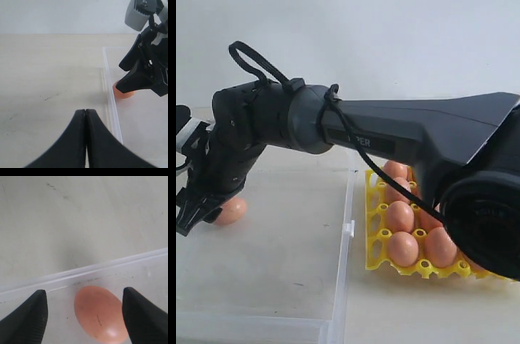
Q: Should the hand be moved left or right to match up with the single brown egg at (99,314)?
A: Right.
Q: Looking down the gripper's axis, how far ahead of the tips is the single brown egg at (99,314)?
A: 1.6 cm.
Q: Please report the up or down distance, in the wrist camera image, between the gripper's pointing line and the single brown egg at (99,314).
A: 2.4 cm down.
